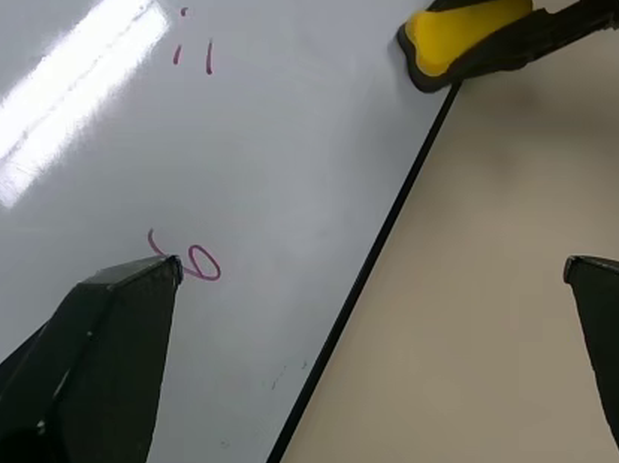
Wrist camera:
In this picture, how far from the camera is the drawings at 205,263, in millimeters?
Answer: I'd estimate 194mm.
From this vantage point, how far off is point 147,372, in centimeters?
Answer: It's roughly 8.7cm from the lens.
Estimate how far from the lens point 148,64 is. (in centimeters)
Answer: Estimated at 20.0cm.
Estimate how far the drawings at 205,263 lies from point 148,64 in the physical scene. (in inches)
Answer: The distance is about 2.8in.
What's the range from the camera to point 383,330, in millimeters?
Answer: Its depth is about 223mm.
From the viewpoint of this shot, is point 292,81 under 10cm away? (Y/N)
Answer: N
